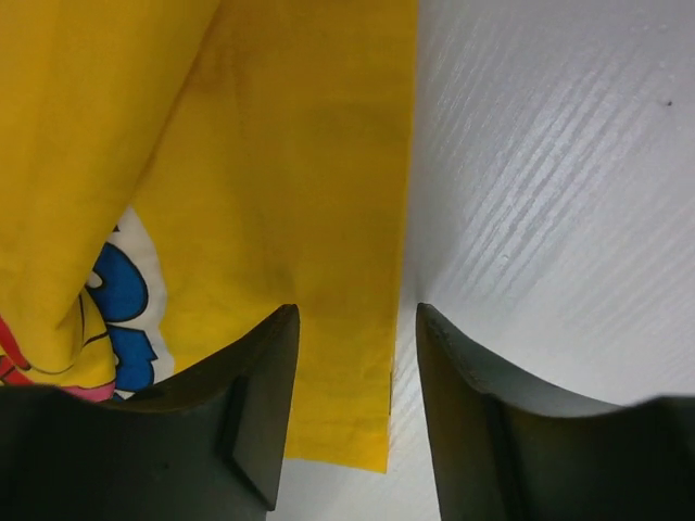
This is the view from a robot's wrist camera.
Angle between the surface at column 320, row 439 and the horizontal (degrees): 1
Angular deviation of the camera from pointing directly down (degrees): 35
